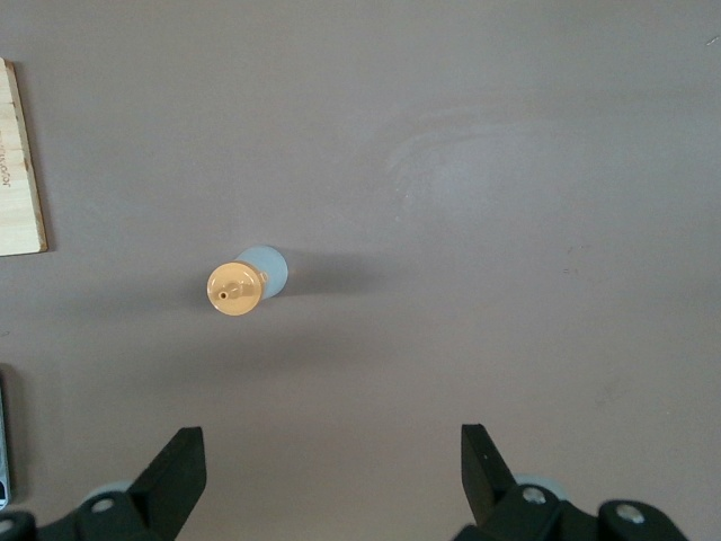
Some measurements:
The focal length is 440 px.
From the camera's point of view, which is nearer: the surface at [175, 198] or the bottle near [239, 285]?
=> Of the surface at [175, 198] and the bottle near [239, 285], the shallower in depth is the bottle near [239, 285].
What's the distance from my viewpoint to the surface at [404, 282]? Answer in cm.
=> The surface at [404, 282] is at a depth of 59.5 centimetres.
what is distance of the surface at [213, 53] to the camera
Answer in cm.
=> The estimated depth of the surface at [213, 53] from the camera is 55.5 centimetres.
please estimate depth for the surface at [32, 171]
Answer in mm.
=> From the viewpoint of this photo, the surface at [32, 171] is 558 millimetres away.
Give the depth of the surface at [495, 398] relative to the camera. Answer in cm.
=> From where the picture was taken, the surface at [495, 398] is about 61.7 centimetres away.
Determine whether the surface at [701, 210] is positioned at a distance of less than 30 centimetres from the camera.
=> no
